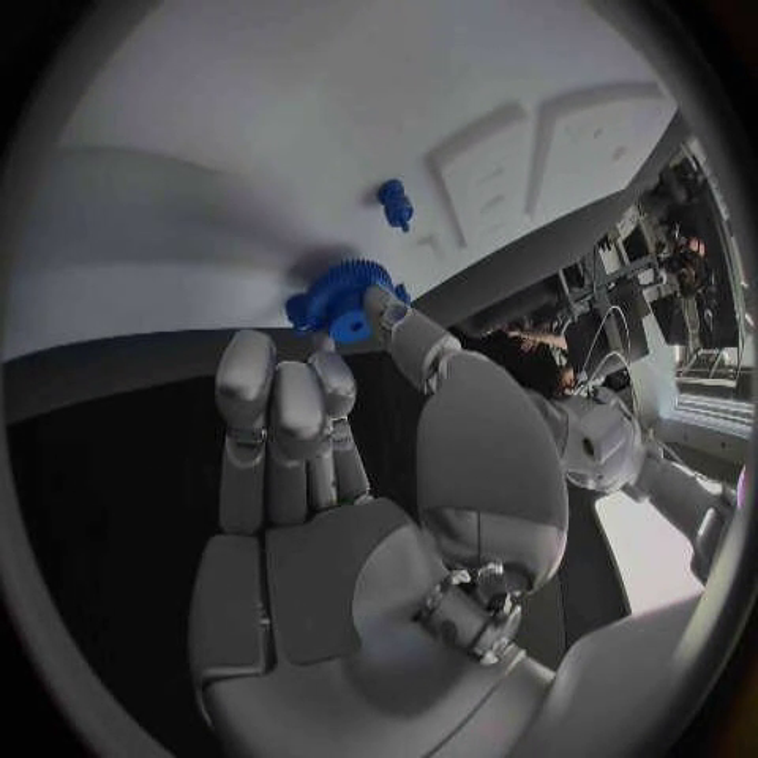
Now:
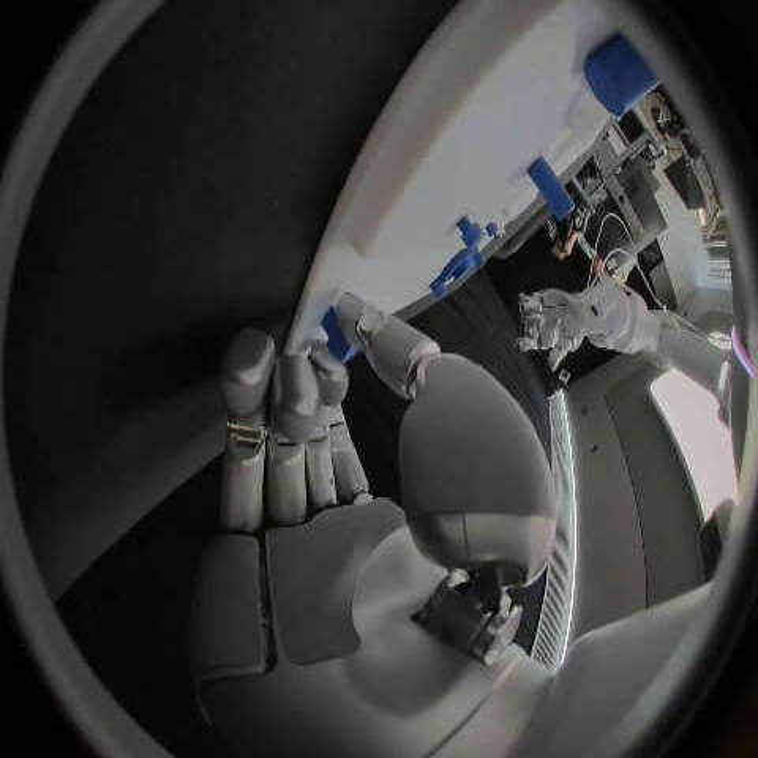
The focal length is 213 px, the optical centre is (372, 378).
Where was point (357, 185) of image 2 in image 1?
out of view
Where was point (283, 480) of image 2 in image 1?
moved
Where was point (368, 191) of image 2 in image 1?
out of view
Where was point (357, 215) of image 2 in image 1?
out of view
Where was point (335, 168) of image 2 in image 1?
out of view
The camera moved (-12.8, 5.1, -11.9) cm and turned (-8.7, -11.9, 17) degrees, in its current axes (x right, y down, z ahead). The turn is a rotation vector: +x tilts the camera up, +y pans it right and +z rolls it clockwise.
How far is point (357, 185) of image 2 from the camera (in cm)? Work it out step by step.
Match in image 1: out of view, so can't triangulate
Depth ≈ 5.9 cm
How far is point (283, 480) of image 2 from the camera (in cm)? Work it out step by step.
Match in image 1: it moved, so can't triangulate
Depth ≈ 8.4 cm
